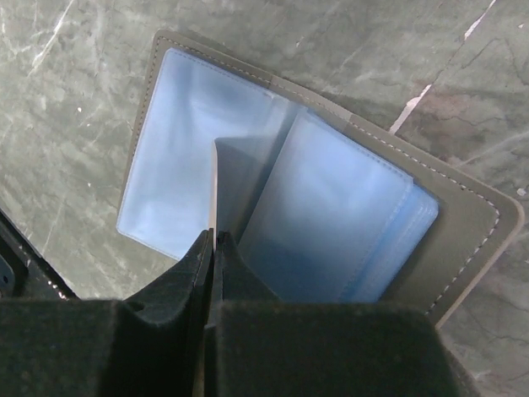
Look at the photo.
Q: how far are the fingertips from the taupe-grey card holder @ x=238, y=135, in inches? That's about 1.7 in.
